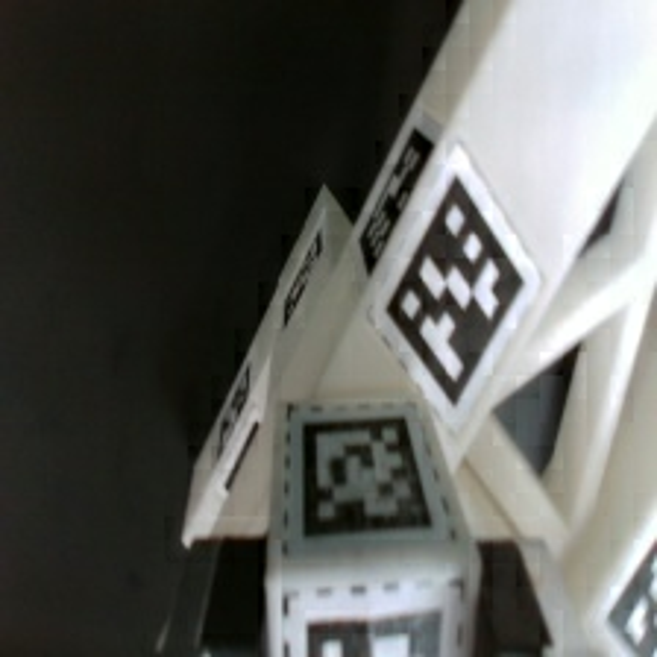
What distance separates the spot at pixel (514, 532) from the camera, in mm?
107 millimeters
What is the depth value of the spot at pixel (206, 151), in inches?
7.0 inches
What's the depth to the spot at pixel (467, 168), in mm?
84 millimeters
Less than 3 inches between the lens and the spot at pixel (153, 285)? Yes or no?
No
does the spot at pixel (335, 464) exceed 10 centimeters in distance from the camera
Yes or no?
No
